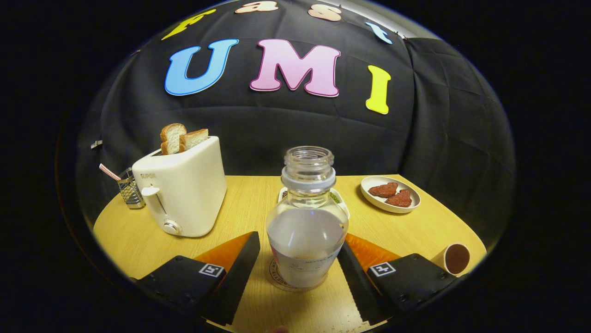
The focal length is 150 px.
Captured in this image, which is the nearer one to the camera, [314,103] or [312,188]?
[312,188]

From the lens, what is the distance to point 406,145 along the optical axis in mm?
767

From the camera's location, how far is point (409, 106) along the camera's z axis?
0.67 m

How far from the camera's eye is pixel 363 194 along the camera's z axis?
0.39 metres

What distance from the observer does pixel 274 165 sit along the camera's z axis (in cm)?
59.9

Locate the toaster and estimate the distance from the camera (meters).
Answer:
(182, 189), 0.167 meters

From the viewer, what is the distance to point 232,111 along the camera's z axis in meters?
0.47

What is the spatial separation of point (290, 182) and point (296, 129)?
0.51 metres

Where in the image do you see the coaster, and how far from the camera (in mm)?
(277, 278), 154 mm

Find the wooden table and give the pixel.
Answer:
(138,240)

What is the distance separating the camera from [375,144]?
688 millimetres

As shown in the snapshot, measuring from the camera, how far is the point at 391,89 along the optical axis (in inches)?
23.24

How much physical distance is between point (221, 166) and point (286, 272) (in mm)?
325

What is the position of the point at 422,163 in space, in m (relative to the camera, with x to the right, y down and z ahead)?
(0.780, -0.070, 0.723)

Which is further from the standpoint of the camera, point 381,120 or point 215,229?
point 381,120

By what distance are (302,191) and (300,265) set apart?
0.07 metres

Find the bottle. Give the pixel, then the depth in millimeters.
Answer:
(307, 222), 93 millimeters

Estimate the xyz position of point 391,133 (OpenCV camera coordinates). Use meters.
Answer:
(0.506, -0.247, 0.695)

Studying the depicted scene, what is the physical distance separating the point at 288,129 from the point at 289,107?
0.10m

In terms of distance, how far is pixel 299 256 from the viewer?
0.291 feet

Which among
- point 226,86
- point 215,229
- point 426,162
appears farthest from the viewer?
point 426,162
